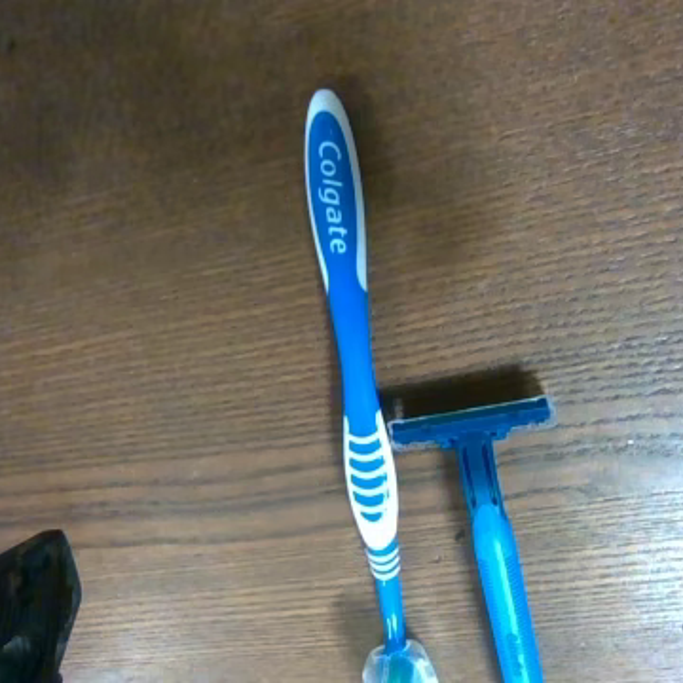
The toothbrush located at [346, 285] lies ahead of the gripper tips, along the gripper axis, by 7 cm.
Centering the claw on the toothbrush located at [346, 285] means moving it 1 cm left and 2 cm up.
